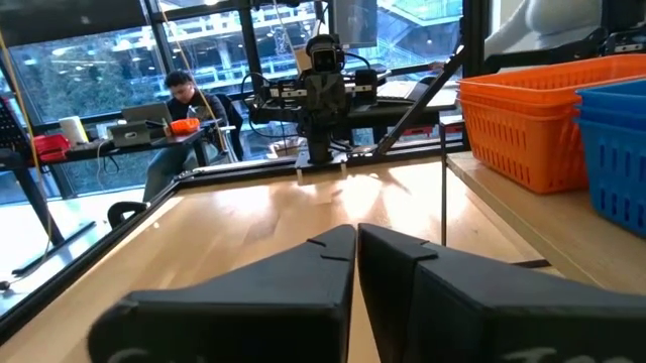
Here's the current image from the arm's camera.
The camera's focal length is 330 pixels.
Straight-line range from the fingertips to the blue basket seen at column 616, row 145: 0.152 m.
